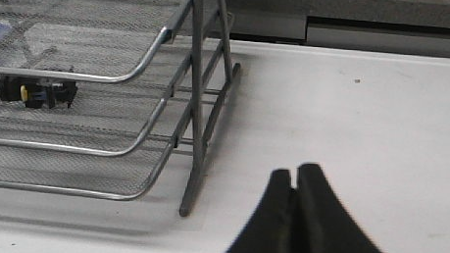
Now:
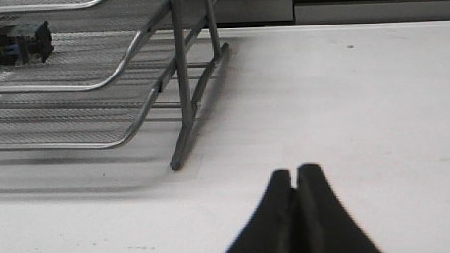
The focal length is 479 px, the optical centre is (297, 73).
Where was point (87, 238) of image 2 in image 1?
out of view
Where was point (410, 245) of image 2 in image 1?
out of view
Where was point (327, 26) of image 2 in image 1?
[337, 51]
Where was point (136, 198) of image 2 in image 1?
[147, 245]
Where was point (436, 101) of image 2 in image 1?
[432, 161]
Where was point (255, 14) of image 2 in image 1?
[268, 30]
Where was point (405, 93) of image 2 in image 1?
[403, 147]
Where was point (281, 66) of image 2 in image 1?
[289, 96]
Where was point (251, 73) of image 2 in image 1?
[259, 102]
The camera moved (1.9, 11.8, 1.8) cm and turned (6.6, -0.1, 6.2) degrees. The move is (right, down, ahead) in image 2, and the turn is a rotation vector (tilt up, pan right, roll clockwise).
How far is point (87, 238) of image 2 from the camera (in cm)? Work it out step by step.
Same point in image 1: out of view, so can't triangulate
Estimated depth ≈ 37.1 cm
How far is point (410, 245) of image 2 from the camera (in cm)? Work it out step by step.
Same point in image 1: out of view, so can't triangulate
Estimated depth ≈ 34.9 cm
